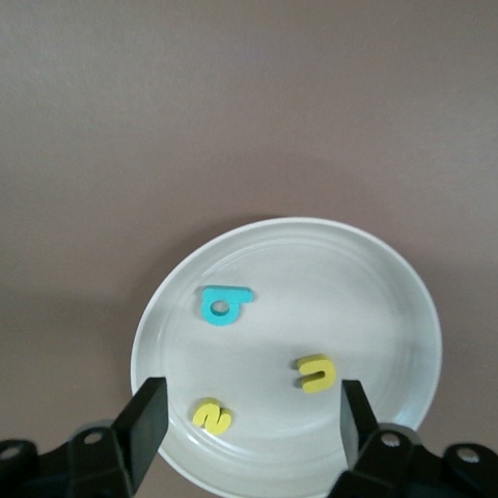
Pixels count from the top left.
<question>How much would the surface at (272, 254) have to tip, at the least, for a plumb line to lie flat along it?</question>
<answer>about 76°</answer>
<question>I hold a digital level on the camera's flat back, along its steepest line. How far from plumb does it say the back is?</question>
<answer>about 78°</answer>
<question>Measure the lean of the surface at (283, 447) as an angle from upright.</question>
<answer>about 81°</answer>
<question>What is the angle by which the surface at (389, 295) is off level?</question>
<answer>about 28°</answer>
